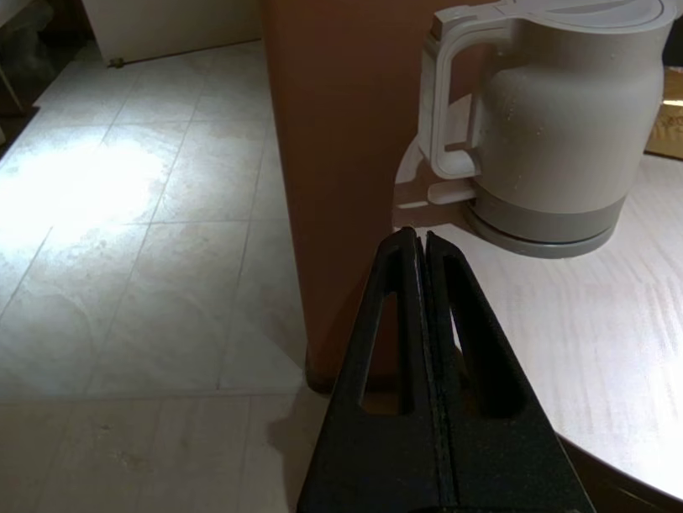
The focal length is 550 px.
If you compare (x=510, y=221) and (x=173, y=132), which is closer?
(x=510, y=221)

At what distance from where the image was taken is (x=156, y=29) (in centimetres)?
244.9

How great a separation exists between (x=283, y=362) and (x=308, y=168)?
2.152ft

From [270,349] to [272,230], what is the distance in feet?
1.431

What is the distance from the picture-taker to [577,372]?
0.382m

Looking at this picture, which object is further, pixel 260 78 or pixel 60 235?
pixel 260 78

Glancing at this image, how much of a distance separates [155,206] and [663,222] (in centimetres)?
159.3

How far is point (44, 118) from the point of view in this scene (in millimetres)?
2169

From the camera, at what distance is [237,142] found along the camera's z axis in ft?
6.613

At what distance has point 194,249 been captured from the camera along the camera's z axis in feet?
5.454

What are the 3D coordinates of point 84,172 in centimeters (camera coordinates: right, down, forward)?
(-88.0, -28.5, 192.9)

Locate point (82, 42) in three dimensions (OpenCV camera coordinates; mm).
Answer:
(-1179, -974, 2587)

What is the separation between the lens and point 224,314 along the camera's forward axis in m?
1.488

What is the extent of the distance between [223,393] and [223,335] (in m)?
0.174

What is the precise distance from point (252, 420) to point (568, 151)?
1049 millimetres

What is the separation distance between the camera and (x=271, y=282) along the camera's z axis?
5.129ft

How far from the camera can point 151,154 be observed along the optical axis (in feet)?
6.508

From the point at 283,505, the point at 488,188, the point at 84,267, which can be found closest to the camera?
the point at 488,188

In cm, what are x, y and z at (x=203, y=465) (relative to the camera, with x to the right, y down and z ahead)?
(-30.2, 45.6, 119.8)

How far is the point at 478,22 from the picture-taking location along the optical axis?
1.232 feet

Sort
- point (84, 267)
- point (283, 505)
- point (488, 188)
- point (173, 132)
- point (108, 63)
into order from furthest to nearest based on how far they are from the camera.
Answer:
point (108, 63), point (173, 132), point (84, 267), point (283, 505), point (488, 188)

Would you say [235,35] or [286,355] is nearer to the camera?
[286,355]

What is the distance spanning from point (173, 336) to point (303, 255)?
2.006 ft
